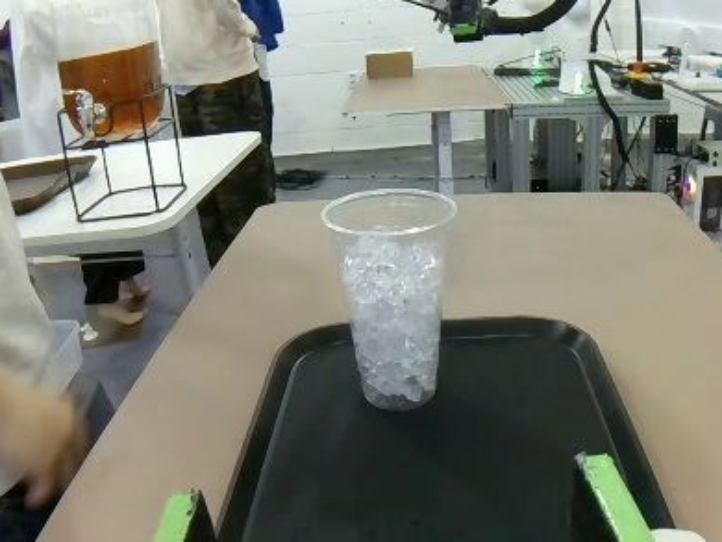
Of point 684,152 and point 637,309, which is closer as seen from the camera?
point 637,309

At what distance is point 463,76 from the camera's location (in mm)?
2988

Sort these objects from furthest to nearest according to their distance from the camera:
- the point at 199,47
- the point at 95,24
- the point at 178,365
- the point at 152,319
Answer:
the point at 152,319 > the point at 199,47 > the point at 95,24 > the point at 178,365

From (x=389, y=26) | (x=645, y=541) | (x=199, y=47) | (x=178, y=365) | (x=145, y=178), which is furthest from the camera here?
(x=389, y=26)

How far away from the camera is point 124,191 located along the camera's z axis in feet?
3.55

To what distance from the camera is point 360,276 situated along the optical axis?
44.1 centimetres

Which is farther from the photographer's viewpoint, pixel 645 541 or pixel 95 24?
pixel 95 24

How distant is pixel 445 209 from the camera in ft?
1.47

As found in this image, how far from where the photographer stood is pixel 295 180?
4382mm

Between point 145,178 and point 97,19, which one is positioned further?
point 145,178

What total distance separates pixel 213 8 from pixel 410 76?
46.18 inches

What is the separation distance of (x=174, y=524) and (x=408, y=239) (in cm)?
31.9

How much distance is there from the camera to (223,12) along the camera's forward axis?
2168 mm

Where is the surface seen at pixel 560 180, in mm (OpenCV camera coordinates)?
(888, -412, 2886)

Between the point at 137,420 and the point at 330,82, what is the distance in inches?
153.44

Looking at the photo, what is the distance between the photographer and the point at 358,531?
379mm

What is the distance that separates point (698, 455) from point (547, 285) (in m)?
0.28

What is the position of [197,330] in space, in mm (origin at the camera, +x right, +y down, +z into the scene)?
(-158, 56, 627)

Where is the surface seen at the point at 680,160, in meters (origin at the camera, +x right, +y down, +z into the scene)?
(1.337, -0.478, 2.570)

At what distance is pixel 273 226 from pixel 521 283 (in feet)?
1.15

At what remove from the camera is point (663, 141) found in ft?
8.00

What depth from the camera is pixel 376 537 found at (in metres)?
0.37

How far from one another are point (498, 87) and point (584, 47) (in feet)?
1.36
